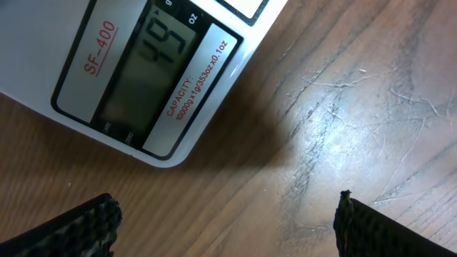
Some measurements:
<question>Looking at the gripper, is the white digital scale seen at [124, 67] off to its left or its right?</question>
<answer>left</answer>
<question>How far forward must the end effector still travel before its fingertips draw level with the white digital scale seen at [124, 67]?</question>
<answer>1.0 inches</answer>
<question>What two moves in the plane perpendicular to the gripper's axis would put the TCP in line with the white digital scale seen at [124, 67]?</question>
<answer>1.7 inches left and 2.1 inches up</answer>
